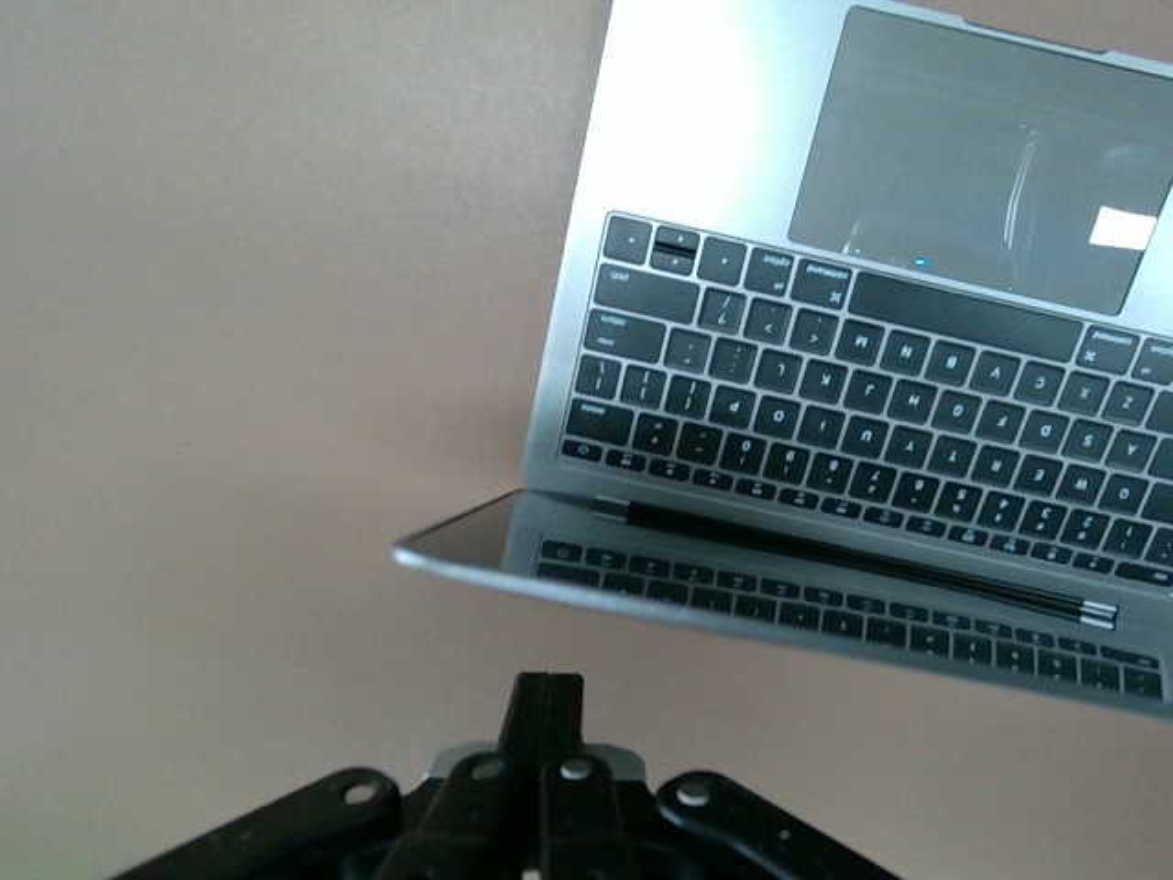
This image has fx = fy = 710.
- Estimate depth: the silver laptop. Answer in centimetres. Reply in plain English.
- The depth of the silver laptop is 28.3 cm.
